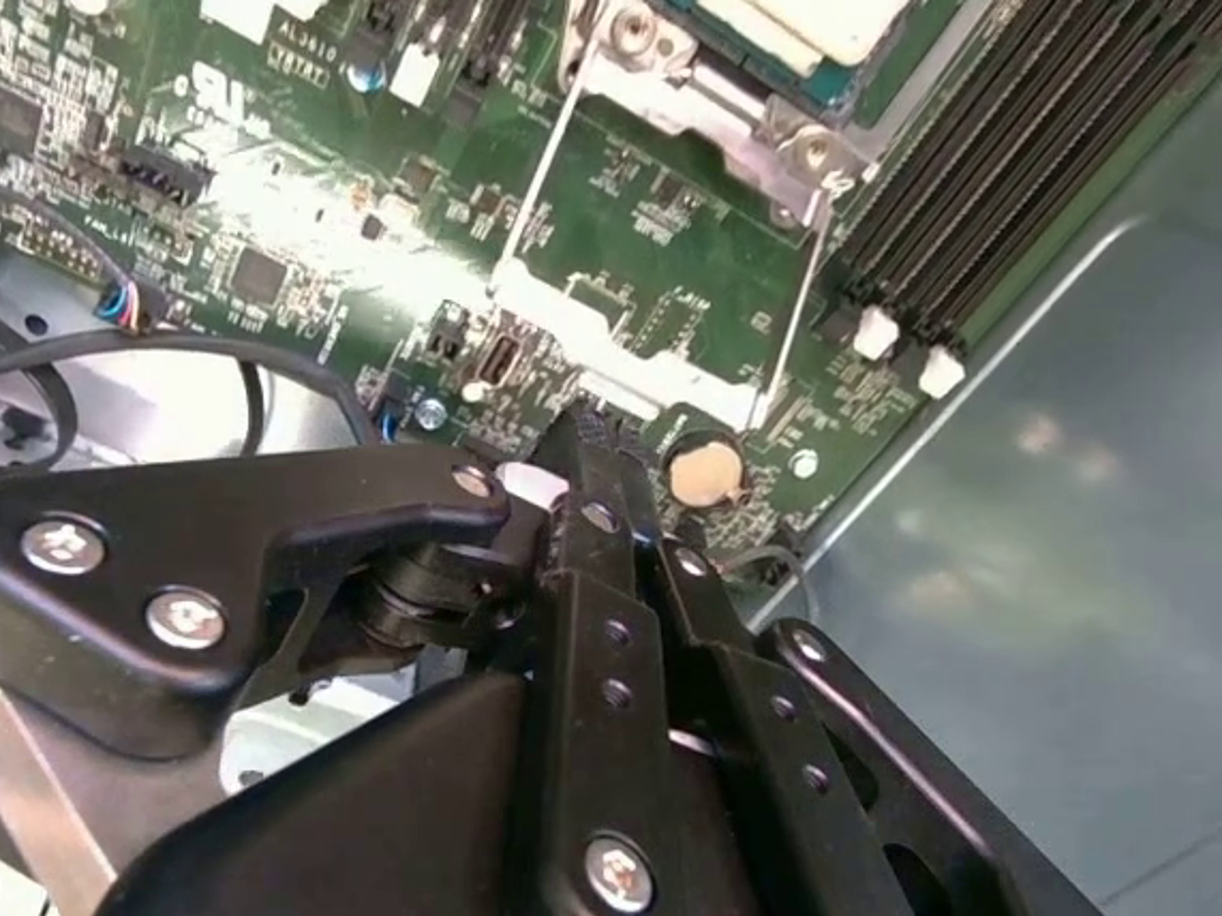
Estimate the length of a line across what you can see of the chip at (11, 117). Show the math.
Real size ~ 1.3 cm
Edges: (1, 149), (19, 94)
Apparent size = sqrt((19 - 1)**2 + (149 - 94)**2) = 58 px
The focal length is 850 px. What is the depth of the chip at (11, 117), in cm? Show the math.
Depth = focal length * real size / apparent size = 850 * 1.3 / 58 = 19.1 cm
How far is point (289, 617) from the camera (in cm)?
9.5
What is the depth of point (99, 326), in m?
0.220
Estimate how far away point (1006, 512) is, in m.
0.185
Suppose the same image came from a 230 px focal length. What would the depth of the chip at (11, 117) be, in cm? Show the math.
Depth = focal length * real size / apparent size = 230 * 1.3 / 58 = 5.2 cm
